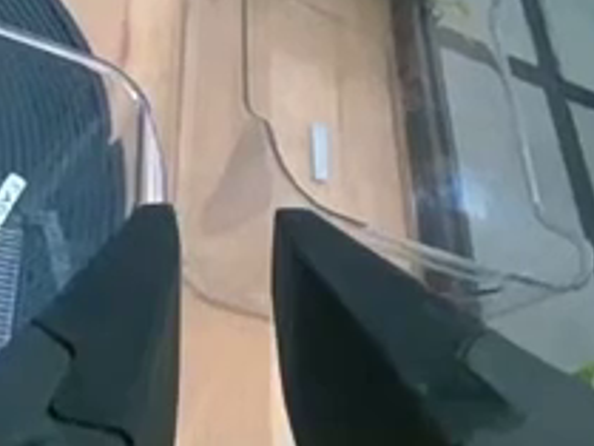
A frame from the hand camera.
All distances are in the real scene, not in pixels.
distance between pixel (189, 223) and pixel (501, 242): 191 mm.
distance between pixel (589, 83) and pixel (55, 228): 2248 mm.
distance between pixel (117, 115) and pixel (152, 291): 394 mm.
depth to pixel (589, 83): 2468 mm.
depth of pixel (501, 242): 555 mm.
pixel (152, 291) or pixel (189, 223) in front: Pixel (152, 291).
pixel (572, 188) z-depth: 2197 mm.
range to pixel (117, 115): 465 mm.
